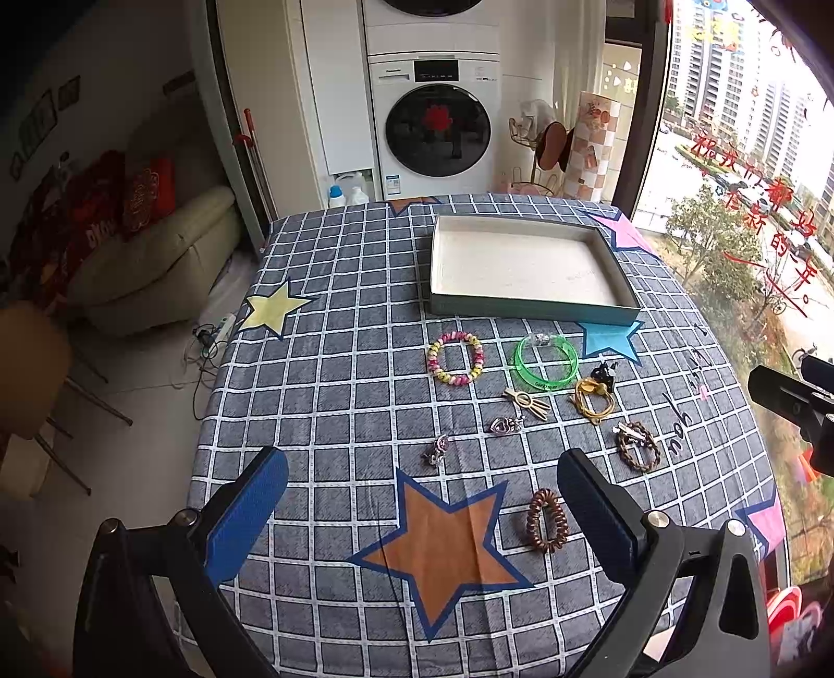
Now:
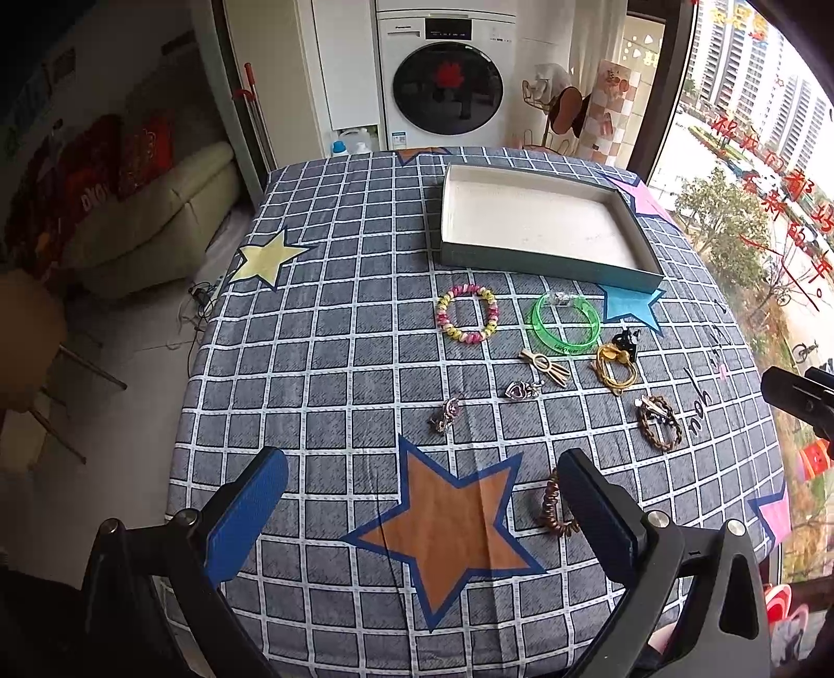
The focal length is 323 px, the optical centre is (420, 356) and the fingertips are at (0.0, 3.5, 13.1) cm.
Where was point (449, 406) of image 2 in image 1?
[440, 442]
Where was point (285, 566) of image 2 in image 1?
[296, 586]
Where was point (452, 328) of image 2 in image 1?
[442, 372]
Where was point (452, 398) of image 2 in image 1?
[442, 434]
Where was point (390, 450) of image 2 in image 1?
[388, 481]
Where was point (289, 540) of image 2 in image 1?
[300, 562]
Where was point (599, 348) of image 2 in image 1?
[577, 382]
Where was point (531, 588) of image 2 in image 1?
[520, 600]
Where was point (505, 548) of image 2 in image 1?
[494, 565]
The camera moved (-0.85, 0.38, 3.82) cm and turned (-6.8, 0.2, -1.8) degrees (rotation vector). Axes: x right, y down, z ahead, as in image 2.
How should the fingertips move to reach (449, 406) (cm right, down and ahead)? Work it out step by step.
Match in image 1: (440, 442)
Lens distortion: too large to triangulate
Depth ≈ 26.4 cm
Right of the camera = (x - centre x) * depth / focal length = (449 - 420) * 26.4 / 323 = 2.4 cm
Down from the camera = (y - centre y) * depth / focal length = (406 - 356) * 26.4 / 323 = 4.1 cm
Offset = (right, down, depth) - fingertips = (2.4, 4.1, 26.4) - (0.0, 3.5, 13.1) = (2.4, 0.6, 13.3) cm
Between the fingers? no
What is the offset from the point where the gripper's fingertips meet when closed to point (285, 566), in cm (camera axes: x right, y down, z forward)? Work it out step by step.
Match in image 1: (296, 586)
Lens distortion: too large to triangulate
Depth ≈ 20.9 cm
Right of the camera ≈ -11.2 cm
Down from the camera ≈ 17.4 cm
Offset = (right, down, depth) - fingertips = (-11.2, 17.4, 20.9) - (0.0, 3.5, 13.1) = (-11.2, 13.9, 7.8) cm
Between the fingers? no
